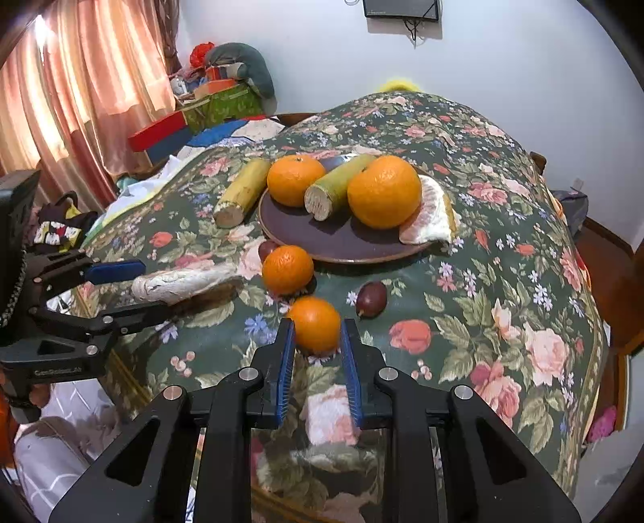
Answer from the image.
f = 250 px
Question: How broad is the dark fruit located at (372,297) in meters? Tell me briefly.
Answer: I'd estimate 0.020 meters.

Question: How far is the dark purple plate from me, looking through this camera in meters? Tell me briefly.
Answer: Maybe 0.220 meters.

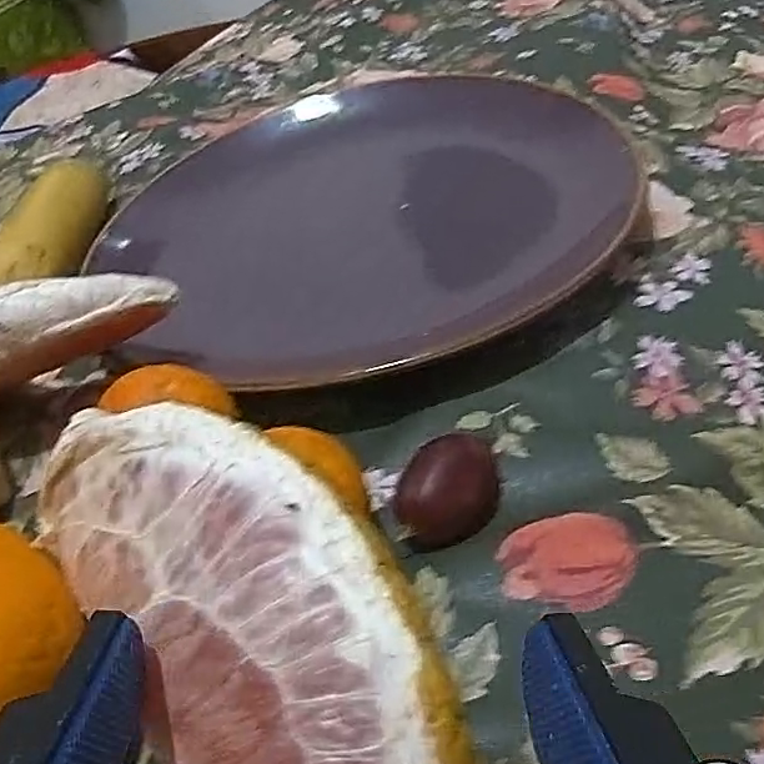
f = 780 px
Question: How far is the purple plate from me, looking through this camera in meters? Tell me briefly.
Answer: Maybe 0.261 meters.

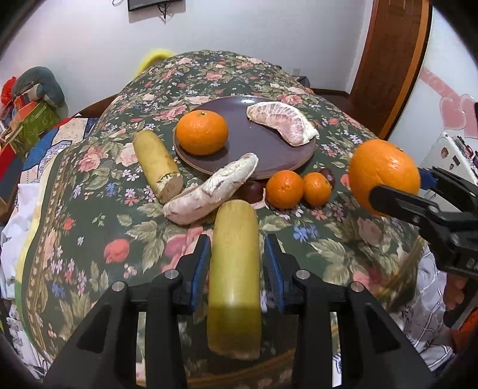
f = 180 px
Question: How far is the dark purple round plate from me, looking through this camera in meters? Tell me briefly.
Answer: Maybe 0.248 meters.

